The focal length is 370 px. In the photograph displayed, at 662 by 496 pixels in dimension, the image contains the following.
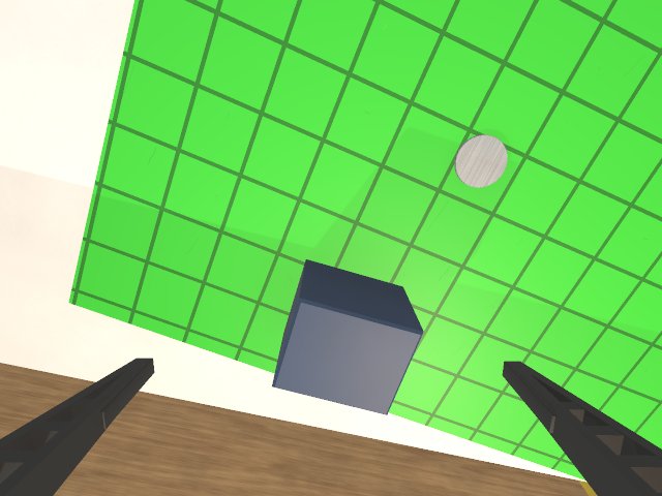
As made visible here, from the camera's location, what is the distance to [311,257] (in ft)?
0.612

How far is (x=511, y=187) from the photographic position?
0.176m

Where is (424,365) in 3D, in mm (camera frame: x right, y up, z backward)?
(53, -66, -207)

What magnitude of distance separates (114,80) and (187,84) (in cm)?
3.3

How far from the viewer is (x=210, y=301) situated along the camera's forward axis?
19.4cm

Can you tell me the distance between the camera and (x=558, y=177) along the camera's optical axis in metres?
0.174

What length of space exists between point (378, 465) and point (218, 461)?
0.262 m

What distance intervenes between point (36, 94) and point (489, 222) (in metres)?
0.217

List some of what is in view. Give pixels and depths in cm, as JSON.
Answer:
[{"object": "block", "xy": [347, 339], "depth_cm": 14.9}, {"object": "coin", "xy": [481, 160], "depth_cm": 17.0}]

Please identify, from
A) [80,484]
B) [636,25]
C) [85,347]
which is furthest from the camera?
[80,484]

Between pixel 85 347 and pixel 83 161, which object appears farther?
pixel 85 347

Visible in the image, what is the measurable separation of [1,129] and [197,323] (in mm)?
127

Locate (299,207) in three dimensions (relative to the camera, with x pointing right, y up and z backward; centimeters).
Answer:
(-1.5, 2.0, -17.8)

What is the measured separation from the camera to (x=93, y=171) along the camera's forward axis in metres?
0.174

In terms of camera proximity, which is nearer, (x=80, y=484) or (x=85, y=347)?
(x=85, y=347)

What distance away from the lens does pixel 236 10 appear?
152 mm

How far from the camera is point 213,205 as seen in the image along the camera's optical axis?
7.00 inches

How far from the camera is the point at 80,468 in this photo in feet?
1.620
